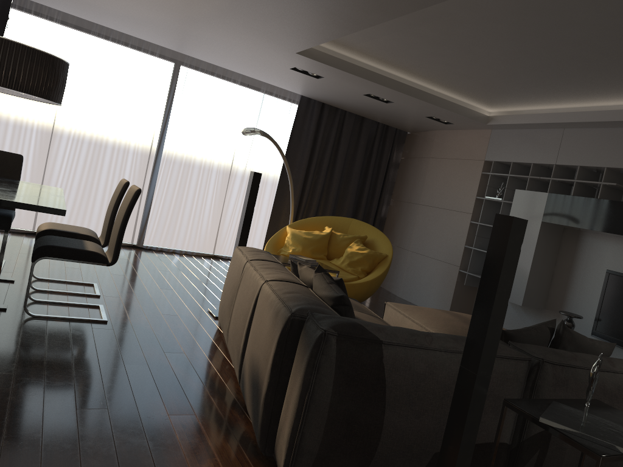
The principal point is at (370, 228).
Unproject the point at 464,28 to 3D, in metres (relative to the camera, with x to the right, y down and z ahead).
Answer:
(0.72, -1.53, 4.10)

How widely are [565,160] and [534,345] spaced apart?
357cm

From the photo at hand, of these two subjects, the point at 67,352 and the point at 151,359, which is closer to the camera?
the point at 67,352

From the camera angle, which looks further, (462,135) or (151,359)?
(462,135)

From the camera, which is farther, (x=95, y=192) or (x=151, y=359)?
(x=95, y=192)

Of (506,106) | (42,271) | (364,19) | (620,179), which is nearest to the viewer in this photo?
(364,19)

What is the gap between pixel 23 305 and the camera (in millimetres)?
3697

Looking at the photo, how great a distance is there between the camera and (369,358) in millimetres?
2160

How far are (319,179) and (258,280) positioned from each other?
4959 millimetres

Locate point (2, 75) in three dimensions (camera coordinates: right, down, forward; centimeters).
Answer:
(-231, -96, 336)

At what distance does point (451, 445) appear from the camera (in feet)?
6.43

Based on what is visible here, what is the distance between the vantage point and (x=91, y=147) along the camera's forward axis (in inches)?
254

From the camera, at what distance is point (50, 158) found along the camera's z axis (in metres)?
6.24

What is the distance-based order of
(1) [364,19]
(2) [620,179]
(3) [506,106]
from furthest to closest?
1. (3) [506,106]
2. (2) [620,179]
3. (1) [364,19]

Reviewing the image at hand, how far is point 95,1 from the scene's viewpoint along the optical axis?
5001 mm

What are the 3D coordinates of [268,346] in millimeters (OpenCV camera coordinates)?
(-472, 550, 2480)

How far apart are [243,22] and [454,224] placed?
12.3ft

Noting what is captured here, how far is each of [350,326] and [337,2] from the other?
243cm

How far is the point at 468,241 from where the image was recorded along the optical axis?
6883mm

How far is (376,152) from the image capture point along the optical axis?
8409 millimetres

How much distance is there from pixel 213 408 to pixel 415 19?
3.13m

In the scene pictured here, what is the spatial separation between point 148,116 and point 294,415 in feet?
18.6

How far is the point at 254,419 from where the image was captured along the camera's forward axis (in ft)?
8.20
